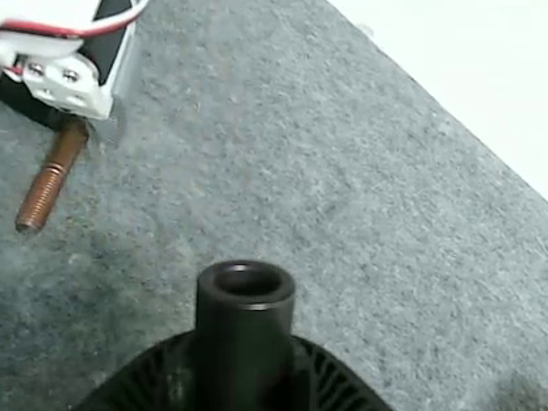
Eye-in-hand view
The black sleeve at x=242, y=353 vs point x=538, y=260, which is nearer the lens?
black sleeve at x=242, y=353
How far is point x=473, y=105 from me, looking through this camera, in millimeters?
440
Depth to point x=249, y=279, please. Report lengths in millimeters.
126
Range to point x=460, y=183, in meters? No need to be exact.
0.39
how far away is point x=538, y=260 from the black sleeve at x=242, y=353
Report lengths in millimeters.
316
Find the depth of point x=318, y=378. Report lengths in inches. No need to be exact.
4
